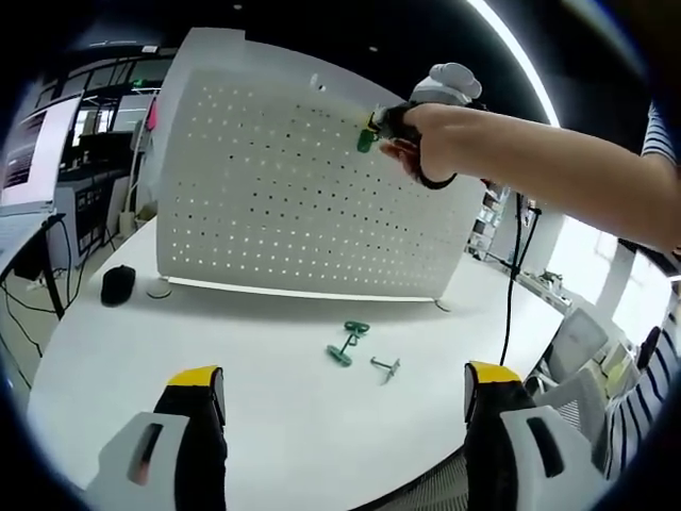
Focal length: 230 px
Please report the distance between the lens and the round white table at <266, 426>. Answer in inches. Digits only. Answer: 7.1
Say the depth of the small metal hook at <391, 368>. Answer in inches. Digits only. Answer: 12.1
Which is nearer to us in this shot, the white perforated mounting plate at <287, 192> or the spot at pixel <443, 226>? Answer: white perforated mounting plate at <287, 192>
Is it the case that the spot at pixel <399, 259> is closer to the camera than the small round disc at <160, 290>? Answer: No.
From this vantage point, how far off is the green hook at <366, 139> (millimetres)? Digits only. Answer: 347
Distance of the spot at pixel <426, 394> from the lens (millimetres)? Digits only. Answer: 280
